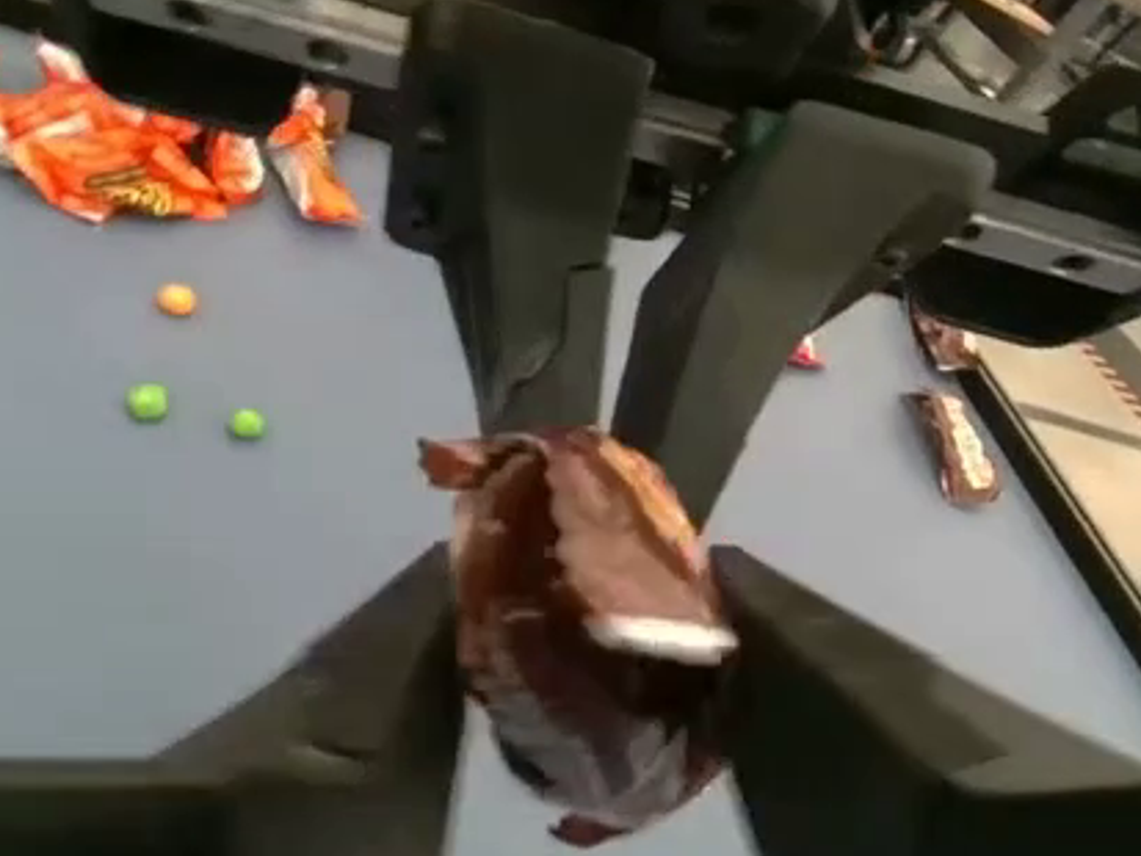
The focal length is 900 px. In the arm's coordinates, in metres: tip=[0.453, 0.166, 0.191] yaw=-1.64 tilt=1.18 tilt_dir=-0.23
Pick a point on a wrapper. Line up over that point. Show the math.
Wrapper: pixel (595, 636)
Spot straight below the gripper: (593, 569)
Gap right in the image ≈ -0.009 m
Gap up in the image ≈ -0.023 m
Image right, in the arm's axes = (cos(yaw), sin(yaw)) = (cos(-1.64), sin(-1.64)) = (-0.069, -0.998)
Image up, in the arm's axes = (-sin(yaw), cos(yaw)) = (0.998, -0.069)
Move = gap right * image right + gap up * image up = -0.009 * (-0.069, -0.998) + (-0.023) * (0.998, -0.069) = (-0.022, 0.011) m
Goal = tip + move = (0.453, 0.166) + (-0.022, 0.011) = (0.431, 0.177) m
Distance to move = sqrt((-0.022)^2 + 0.011^2) = 0.025 m
Lined up to begin with (within 0.02 m)? 0.025 >= 0.02, so no
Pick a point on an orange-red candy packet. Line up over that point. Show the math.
Orange-red candy packet: pixel (324, 202)
Spot straight below the gripper: (593, 569)
Gap right in the image ≈ -0.043 m
Gap up in the image ≈ 0.326 m
Image right, in the arm's axes = (cos(yaw), sin(yaw)) = (cos(-1.64), sin(-1.64)) = (-0.069, -0.998)
Image up, in the arm's axes = (-sin(yaw), cos(yaw)) = (0.998, -0.069)
Move = gap right * image right + gap up * image up = -0.043 * (-0.069, -0.998) + 0.326 * (0.998, -0.069) = (0.328, 0.020) m
Goal = tip + move = (0.453, 0.166) + (0.328, 0.020) = (0.781, 0.186) m
Distance to move = sqrt(0.328^2 + 0.020^2) = 0.329 m
Lined up to begin with (within 0.02 m)? 0.329 >= 0.02, so no
